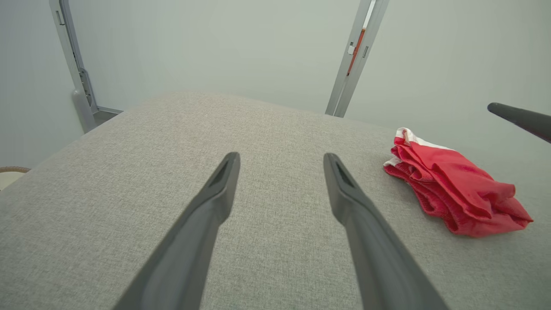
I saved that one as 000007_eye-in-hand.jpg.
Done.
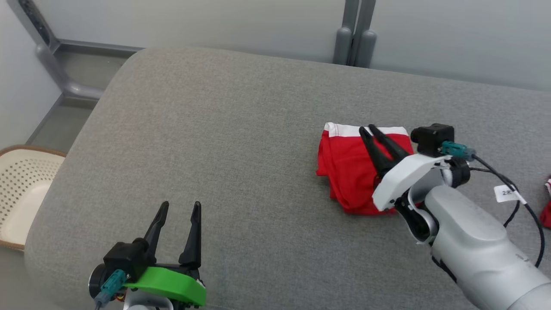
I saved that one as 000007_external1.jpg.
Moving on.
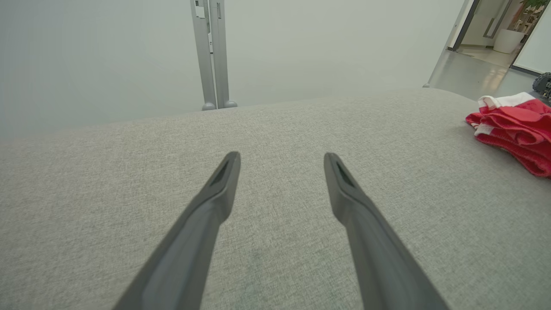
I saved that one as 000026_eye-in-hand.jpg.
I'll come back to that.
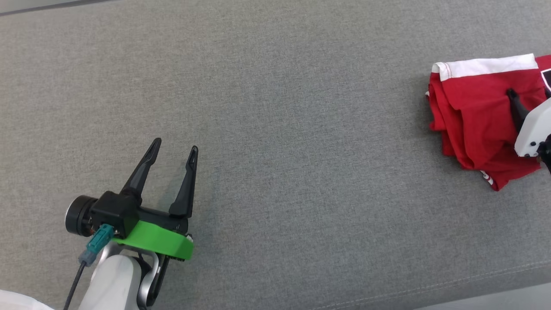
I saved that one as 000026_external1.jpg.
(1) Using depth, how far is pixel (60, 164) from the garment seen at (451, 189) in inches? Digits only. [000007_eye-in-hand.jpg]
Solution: 18.4
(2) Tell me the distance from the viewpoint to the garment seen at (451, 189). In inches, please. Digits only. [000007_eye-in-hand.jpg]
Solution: 9.1
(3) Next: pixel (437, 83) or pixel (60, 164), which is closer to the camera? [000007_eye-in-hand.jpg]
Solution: pixel (60, 164)
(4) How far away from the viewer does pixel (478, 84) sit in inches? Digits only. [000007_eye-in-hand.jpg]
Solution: 27.0
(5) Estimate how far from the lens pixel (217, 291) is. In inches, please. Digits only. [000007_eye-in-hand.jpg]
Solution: 6.7
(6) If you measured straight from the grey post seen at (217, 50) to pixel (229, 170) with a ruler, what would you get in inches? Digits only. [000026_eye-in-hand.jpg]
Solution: 22.6
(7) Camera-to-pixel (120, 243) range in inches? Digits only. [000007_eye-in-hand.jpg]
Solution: 7.3
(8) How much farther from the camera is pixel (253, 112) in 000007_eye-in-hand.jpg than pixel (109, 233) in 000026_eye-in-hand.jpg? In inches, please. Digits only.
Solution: 10.7
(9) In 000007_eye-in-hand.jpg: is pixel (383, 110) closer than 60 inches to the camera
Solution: yes
